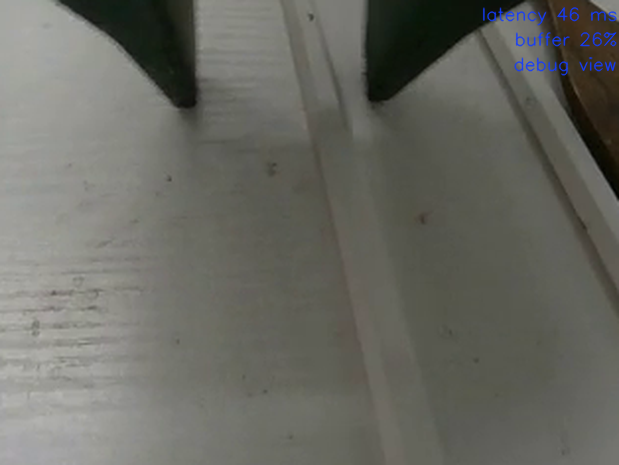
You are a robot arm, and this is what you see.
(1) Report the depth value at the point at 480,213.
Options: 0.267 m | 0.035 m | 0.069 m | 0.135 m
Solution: 0.135 m
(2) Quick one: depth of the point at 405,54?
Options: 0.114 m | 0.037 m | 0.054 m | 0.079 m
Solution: 0.114 m
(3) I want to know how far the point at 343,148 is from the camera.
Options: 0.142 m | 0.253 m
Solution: 0.142 m
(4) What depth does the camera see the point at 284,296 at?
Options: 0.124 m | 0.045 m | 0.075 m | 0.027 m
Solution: 0.124 m
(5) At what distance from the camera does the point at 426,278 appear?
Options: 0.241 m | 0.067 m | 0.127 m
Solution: 0.127 m
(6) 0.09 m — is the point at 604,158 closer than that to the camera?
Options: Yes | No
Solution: No
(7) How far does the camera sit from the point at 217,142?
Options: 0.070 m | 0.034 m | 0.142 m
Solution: 0.142 m
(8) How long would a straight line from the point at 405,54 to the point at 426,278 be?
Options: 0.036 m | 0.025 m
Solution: 0.036 m
